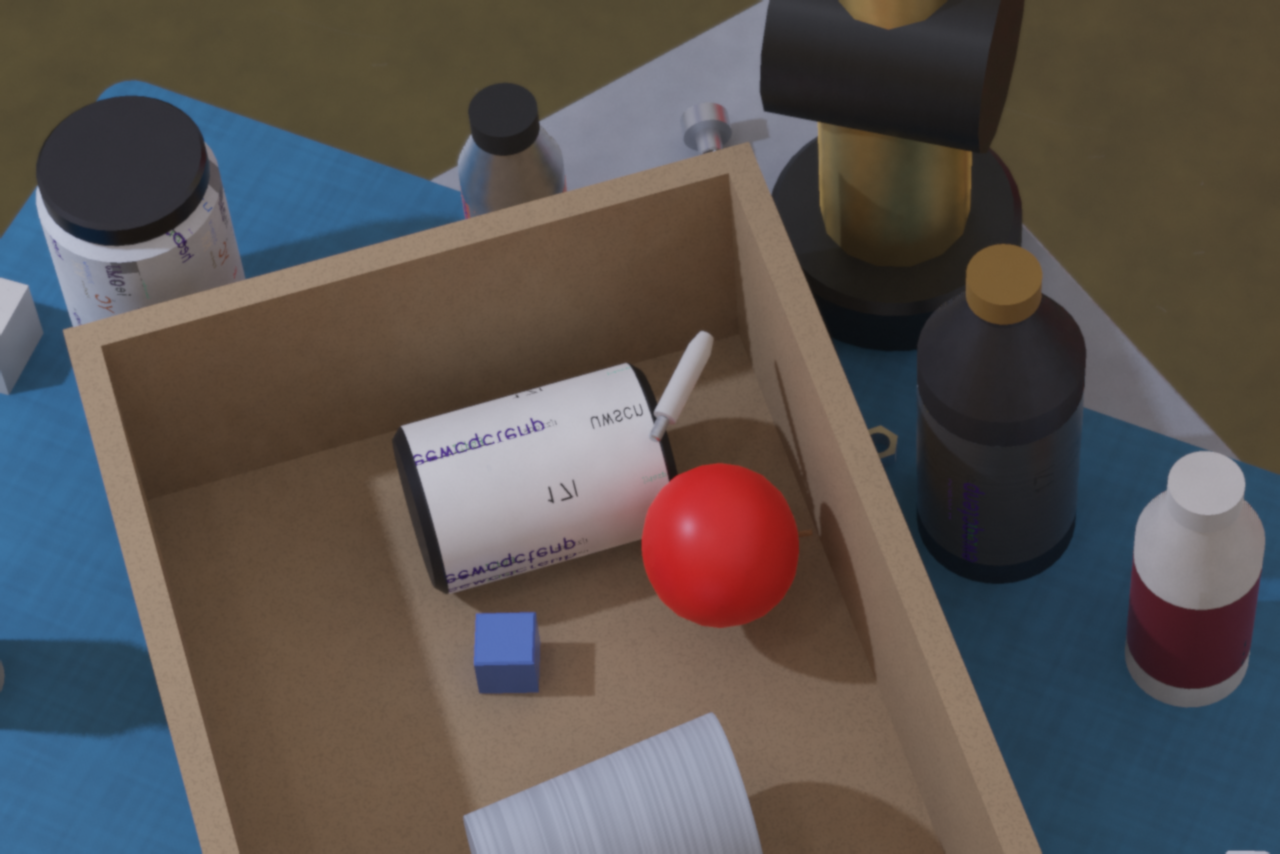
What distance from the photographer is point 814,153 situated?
5.665ft

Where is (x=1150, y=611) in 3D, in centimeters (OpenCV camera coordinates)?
(20.7, 7.5, 154.8)

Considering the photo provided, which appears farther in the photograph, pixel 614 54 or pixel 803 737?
pixel 614 54

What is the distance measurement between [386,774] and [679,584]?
0.491 ft

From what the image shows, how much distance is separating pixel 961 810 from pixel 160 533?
1.292 feet

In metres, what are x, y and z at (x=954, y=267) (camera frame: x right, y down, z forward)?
(0.139, -0.070, 1.686)

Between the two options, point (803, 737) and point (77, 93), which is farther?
point (77, 93)

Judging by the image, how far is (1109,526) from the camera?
5.402 ft

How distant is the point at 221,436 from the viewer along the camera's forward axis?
1.658 metres

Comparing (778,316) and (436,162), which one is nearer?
(778,316)

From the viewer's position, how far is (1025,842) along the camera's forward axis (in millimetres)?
1428

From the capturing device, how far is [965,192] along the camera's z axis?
66.05 inches

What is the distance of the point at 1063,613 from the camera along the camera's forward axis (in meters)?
1.623

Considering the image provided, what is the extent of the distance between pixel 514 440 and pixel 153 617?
18.0cm

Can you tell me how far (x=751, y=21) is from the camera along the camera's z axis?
5.969 feet

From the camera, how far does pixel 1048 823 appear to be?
5.141 ft

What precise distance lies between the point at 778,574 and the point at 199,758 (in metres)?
0.255
